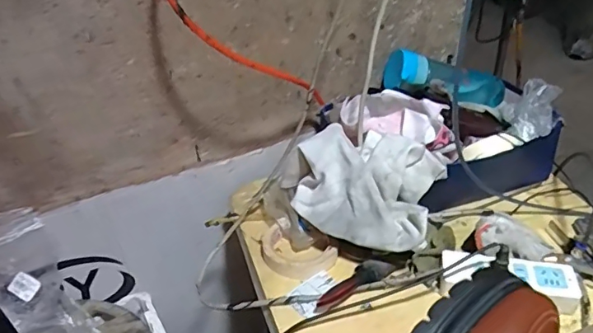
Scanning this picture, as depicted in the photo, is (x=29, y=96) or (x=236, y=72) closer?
(x=29, y=96)

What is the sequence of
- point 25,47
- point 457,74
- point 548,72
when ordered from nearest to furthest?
point 25,47 → point 457,74 → point 548,72

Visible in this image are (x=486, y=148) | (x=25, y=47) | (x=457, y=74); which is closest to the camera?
(x=25, y=47)

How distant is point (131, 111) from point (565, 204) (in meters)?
0.648

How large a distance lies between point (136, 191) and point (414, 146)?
1.379ft

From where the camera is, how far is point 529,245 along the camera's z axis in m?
0.614

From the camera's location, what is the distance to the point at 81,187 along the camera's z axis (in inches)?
28.39

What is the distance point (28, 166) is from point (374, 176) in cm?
46.6

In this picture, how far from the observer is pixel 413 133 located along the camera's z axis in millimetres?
667

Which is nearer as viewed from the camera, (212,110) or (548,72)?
(212,110)

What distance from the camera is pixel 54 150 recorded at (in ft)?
2.187

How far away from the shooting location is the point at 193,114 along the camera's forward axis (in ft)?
2.406

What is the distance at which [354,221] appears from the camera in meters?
0.624

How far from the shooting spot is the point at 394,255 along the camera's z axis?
63.2 cm

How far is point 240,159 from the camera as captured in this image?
789mm

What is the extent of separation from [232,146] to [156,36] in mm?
212

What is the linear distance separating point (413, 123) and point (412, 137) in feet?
0.070

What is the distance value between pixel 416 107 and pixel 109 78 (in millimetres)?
420

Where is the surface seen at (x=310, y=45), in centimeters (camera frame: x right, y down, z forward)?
(2.1, -18.4, 75.3)

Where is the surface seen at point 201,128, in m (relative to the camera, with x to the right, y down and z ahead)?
(-0.144, -0.058, 0.750)

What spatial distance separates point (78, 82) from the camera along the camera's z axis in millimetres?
637

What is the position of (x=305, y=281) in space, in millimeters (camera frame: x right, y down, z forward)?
(12, 144, 618)

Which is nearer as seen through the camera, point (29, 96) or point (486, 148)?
point (29, 96)
